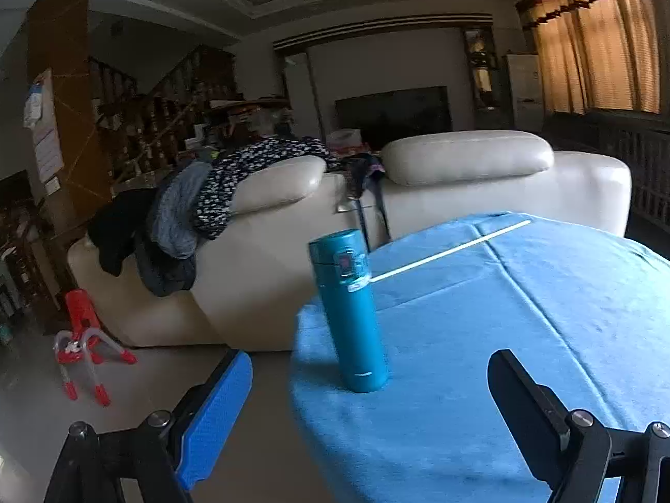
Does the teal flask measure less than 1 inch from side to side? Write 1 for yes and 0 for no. 0
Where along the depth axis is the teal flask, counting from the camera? 14.1 inches
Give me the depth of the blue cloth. 17.9 inches
